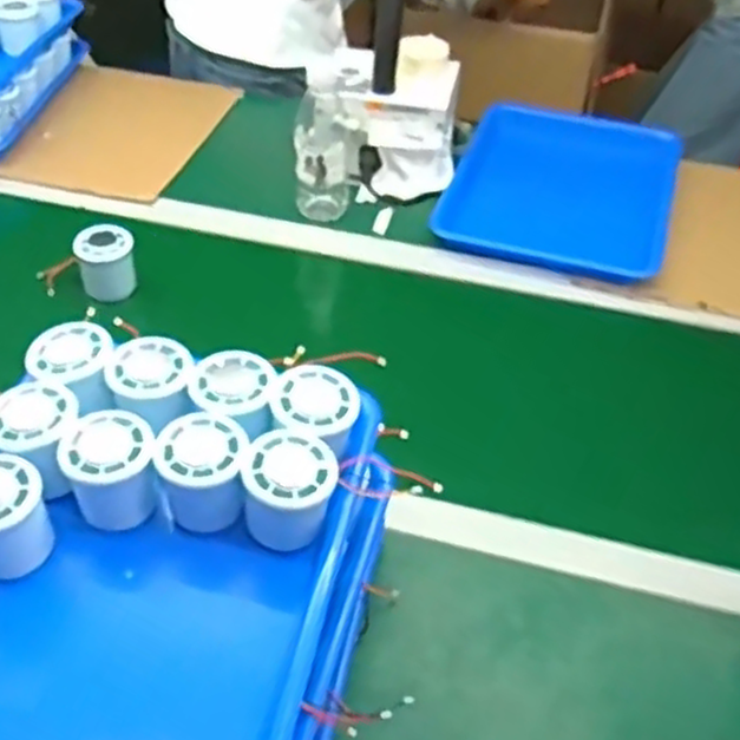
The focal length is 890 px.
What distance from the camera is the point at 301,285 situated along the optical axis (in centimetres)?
113.6

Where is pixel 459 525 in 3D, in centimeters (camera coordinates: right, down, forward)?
(7.4, 12.9, 73.7)

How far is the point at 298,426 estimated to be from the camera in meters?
0.563

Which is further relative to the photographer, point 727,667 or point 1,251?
point 1,251

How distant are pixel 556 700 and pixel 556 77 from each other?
1.256 m

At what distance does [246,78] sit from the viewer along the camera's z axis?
51.84 inches

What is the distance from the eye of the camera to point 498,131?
1.184 meters

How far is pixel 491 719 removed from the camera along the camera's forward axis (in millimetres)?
616

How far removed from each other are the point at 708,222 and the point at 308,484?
73.7 centimetres

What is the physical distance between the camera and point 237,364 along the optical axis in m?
0.603

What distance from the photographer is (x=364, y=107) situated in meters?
1.063

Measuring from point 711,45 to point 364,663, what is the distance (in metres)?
1.380

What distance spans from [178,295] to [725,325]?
63.2 centimetres

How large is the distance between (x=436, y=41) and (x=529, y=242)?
297 mm

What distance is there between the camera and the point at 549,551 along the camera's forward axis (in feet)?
2.361

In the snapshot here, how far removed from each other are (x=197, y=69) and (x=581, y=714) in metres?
1.080

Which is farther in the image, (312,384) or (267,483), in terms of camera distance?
(312,384)

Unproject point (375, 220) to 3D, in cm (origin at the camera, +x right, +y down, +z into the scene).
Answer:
(0.7, -17.7, 106.2)

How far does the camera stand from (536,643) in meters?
0.662

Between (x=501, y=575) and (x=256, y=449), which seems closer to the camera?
(x=256, y=449)

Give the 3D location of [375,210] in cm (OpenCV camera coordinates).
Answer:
(0.7, -19.1, 107.4)

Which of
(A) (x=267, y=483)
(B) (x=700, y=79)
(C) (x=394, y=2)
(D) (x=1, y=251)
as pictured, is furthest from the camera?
(B) (x=700, y=79)

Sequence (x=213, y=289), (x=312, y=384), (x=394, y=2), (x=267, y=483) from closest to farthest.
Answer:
(x=267, y=483) < (x=312, y=384) < (x=394, y=2) < (x=213, y=289)
